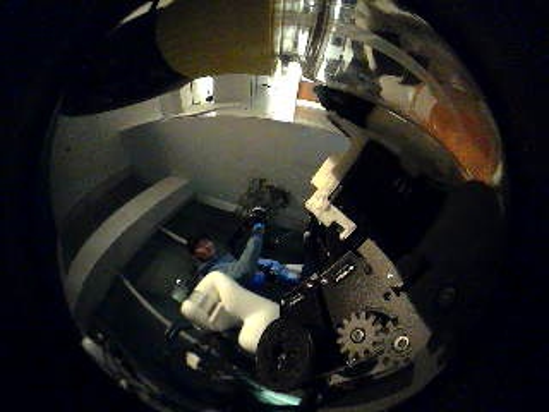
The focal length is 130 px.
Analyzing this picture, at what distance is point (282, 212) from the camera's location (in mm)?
2313

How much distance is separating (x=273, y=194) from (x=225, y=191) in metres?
0.974

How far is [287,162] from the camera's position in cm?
178.0

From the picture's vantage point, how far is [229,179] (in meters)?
2.216

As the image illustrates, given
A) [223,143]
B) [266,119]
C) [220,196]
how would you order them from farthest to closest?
1. [220,196]
2. [223,143]
3. [266,119]

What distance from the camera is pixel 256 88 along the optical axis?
2.703m

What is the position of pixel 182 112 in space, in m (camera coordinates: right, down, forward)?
(-1.787, -1.795, 1.872)

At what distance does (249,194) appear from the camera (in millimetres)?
2062

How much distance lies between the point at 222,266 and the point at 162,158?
3.093 metres

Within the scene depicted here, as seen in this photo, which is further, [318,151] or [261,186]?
[261,186]

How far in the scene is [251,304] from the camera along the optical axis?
270mm

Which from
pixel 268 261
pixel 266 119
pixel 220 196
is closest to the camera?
pixel 268 261

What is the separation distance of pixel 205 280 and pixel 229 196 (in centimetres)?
225.8

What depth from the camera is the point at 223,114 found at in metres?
1.655

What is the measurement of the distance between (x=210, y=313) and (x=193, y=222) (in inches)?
93.94

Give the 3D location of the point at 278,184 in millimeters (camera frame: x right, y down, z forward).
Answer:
(95, -289, 2027)

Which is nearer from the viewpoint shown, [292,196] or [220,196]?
[292,196]

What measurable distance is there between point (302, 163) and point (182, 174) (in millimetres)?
2512

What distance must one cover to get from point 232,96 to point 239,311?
4107mm

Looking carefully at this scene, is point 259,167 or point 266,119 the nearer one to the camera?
point 266,119

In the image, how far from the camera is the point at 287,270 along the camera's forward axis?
0.869m

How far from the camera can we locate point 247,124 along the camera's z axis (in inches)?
62.72

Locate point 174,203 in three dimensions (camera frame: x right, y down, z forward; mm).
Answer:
(-1981, 13, 2197)
